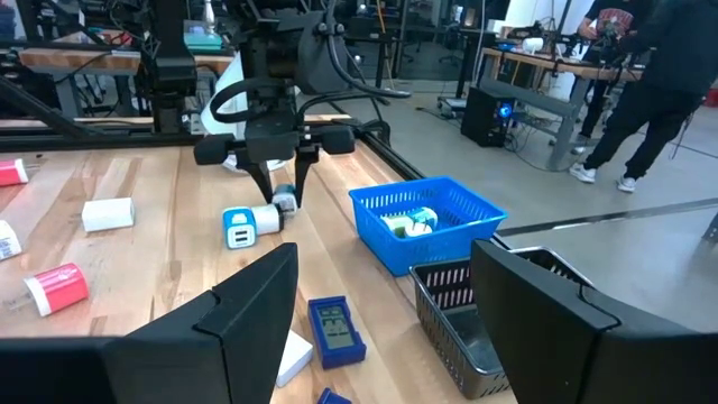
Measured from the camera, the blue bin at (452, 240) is 38.4 cm away.
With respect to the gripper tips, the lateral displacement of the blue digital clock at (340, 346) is 2.5 cm to the left.
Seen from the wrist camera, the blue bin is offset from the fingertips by 8.9 cm to the right.
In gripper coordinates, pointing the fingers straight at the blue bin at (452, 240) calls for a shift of 8.9 cm to the right and 11.8 cm down.
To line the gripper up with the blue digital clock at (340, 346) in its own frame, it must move 15.6 cm down.
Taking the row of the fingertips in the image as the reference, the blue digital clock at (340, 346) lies below it.
